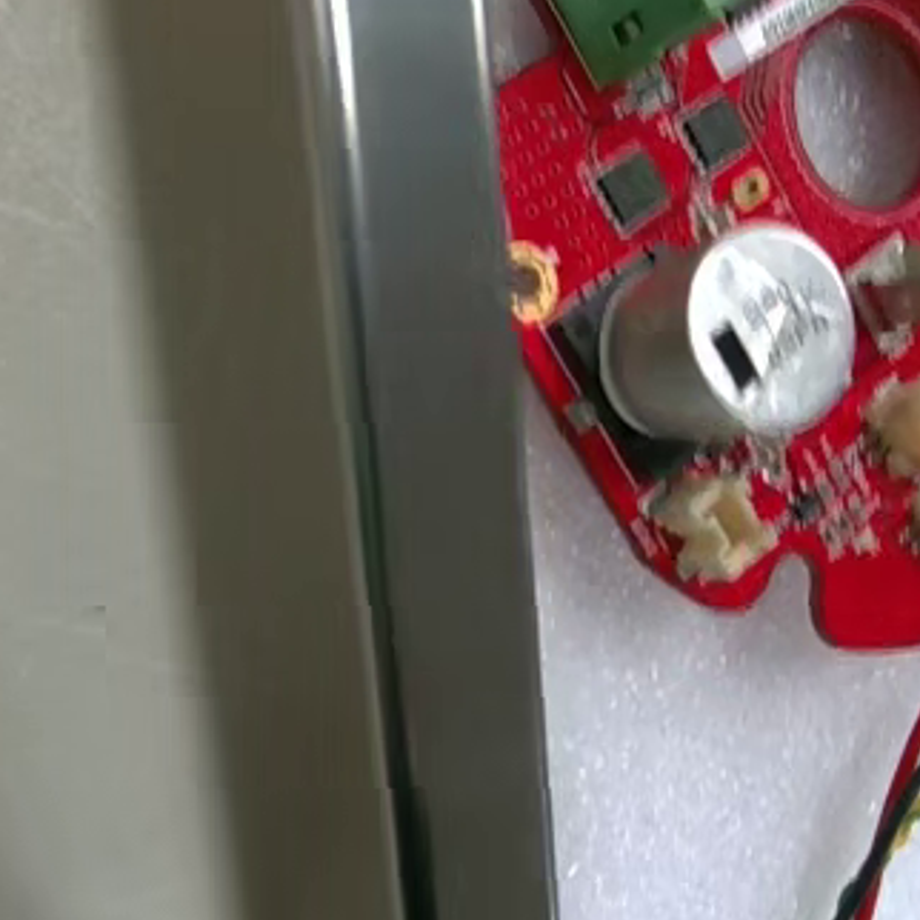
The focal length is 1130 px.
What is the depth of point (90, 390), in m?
0.09
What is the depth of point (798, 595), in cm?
13.5
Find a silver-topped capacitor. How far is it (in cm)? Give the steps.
Pixel: (752, 330)
Opposite edges: (604, 332), (852, 332)
Size in the image = 852 - 604 = 248 px
Physical size ≈ 2.0 cm
Depth = focal length · physical size / size in the image = 1130 · 2.0 / 248 = 9.1 cm
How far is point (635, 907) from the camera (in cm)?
13.0
